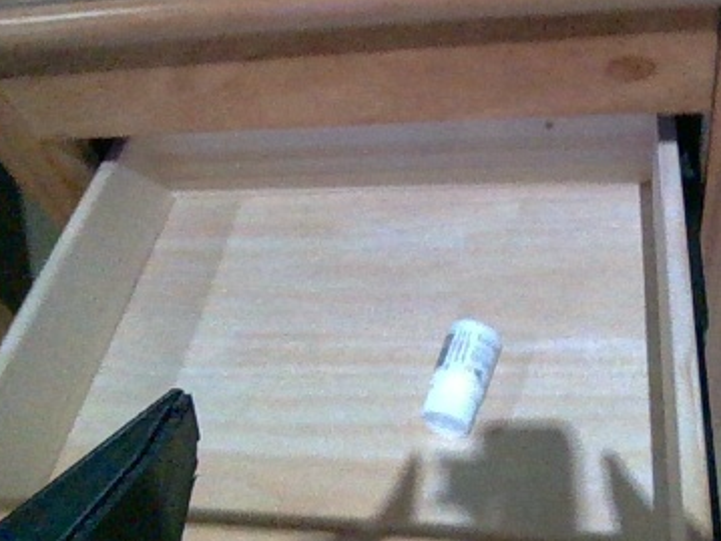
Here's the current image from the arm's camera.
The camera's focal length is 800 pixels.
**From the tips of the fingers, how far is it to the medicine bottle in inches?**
The Euclidean distance from the gripper fingertips to the medicine bottle is 13.1 inches.

